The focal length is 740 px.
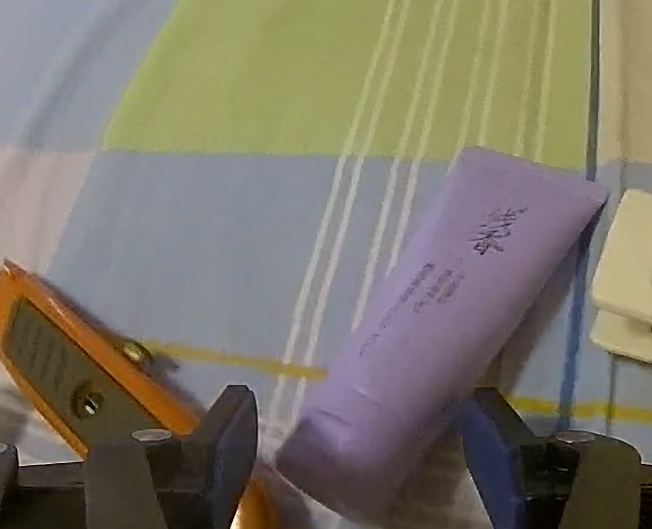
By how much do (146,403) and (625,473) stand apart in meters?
0.140

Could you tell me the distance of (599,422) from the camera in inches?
6.62

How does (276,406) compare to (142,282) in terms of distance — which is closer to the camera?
(276,406)

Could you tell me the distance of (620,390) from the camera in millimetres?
170

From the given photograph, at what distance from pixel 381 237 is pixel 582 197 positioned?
0.058 metres

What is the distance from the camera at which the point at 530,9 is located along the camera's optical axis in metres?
0.235

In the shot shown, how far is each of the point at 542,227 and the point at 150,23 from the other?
19.8 centimetres

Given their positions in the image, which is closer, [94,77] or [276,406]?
[276,406]

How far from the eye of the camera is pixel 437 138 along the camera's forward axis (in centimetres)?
22.4

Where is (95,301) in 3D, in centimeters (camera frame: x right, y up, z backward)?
(-7.7, -1.3, -24.2)

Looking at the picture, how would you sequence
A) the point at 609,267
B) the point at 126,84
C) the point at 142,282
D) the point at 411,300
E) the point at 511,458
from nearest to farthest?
the point at 511,458 < the point at 609,267 < the point at 411,300 < the point at 142,282 < the point at 126,84

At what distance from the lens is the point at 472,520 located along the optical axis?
6.68 inches

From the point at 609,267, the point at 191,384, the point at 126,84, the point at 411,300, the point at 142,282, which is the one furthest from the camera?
the point at 126,84

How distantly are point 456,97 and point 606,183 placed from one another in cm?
5.8

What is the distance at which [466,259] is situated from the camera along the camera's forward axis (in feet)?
0.619

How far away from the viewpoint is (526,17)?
234 mm

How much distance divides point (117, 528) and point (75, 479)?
1.9 cm

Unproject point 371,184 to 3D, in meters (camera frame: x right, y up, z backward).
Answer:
(0.014, 0.024, -0.225)

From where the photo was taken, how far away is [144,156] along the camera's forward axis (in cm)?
26.5

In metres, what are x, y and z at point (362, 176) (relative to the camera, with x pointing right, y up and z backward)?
(0.011, 0.027, -0.228)

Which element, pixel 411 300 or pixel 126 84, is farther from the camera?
pixel 126 84

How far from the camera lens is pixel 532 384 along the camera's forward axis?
180mm

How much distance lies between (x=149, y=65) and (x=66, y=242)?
8.1 cm
